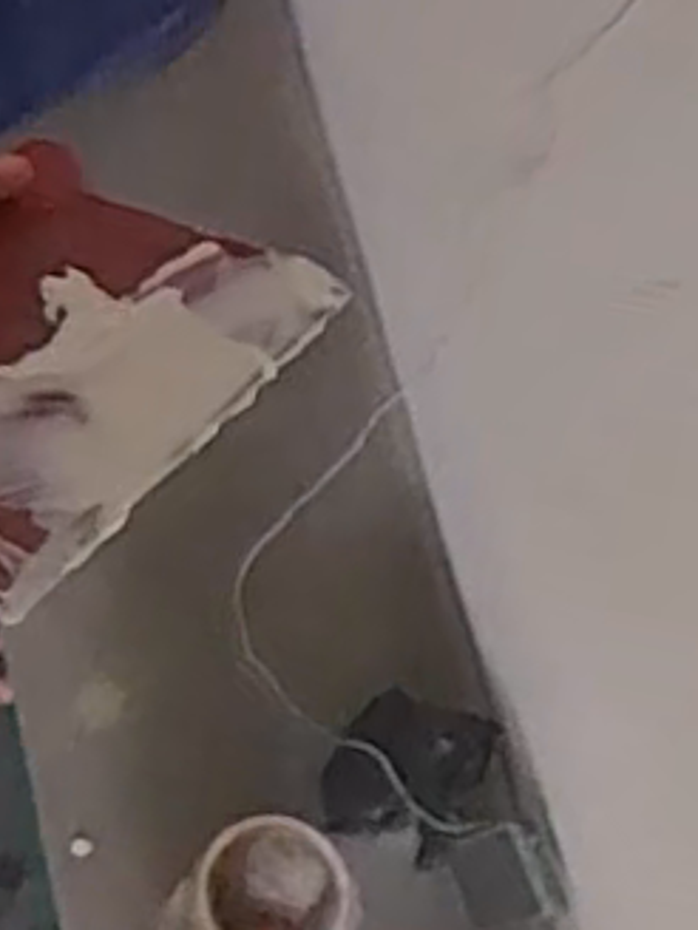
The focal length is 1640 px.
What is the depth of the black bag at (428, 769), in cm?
123.7
